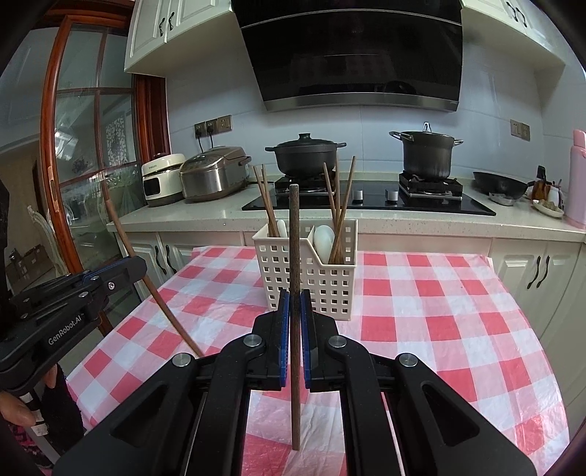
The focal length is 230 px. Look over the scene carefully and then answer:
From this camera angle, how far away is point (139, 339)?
31.6cm

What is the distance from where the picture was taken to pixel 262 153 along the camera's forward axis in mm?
1116

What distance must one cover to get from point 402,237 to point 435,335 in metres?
0.29

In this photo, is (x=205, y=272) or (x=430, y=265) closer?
(x=430, y=265)

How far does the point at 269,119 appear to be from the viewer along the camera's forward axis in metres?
1.03

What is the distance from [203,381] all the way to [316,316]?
0.190 feet

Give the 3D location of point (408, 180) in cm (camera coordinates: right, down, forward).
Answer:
(38.3, -20.7, 67.2)

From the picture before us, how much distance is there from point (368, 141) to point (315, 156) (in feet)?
1.38

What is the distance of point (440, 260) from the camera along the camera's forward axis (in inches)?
18.77

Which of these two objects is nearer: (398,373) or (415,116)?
(398,373)

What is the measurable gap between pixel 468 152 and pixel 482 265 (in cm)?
76.9

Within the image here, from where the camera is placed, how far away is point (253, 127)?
106.8cm

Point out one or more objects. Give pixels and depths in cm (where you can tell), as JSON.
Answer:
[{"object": "rice cooker", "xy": [214, 174], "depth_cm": 83.9}, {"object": "stove", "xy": [366, 205], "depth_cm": 59.2}, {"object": "red-and-white checked cloth", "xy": [421, 311], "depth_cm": 33.6}, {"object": "darker chopstick", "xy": [294, 234]}, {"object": "glass door", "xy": [84, 165]}]

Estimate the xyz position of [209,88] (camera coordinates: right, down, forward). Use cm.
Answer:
(-48.8, -88.3, 101.2)

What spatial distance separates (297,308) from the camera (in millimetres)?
121

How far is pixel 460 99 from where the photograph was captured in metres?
0.72

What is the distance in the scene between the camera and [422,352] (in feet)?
0.85

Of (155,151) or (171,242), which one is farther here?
(155,151)
